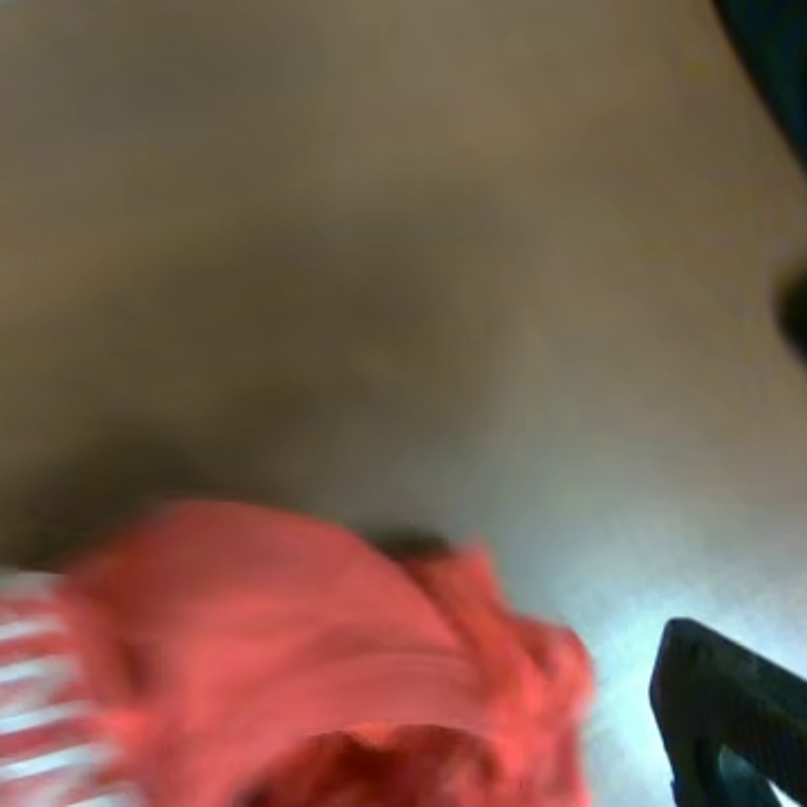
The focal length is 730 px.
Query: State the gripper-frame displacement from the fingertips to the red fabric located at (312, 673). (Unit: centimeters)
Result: Right 0.2 centimeters / down 10.3 centimeters / forward 9.6 centimeters.
